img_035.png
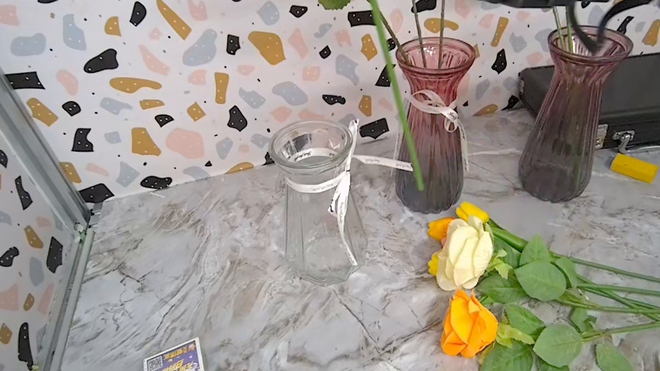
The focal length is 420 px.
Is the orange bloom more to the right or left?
right
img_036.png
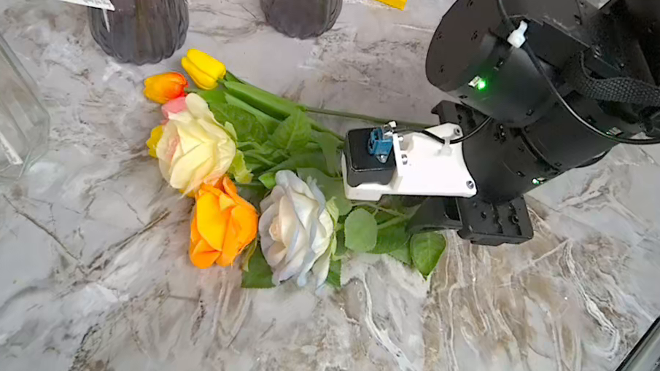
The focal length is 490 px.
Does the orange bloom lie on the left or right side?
left
